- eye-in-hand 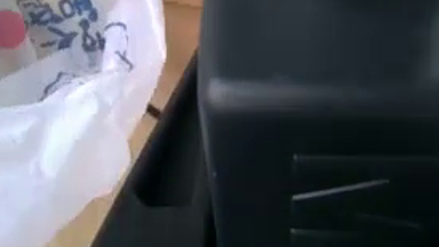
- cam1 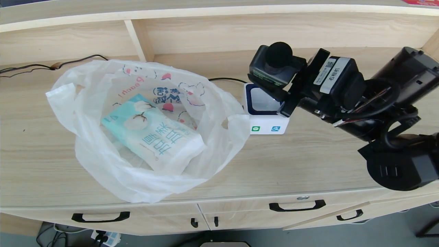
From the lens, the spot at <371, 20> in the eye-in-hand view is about 6.0 centimetres away.
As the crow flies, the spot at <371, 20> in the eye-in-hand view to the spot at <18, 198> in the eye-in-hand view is 12.6 centimetres.
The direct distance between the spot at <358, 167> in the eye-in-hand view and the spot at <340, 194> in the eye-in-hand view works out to 0.6 centimetres.
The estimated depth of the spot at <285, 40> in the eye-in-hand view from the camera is 5.9 centimetres.
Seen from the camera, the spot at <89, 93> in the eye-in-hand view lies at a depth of 18.8 centimetres.
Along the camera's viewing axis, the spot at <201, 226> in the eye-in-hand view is 7.8 centimetres out.
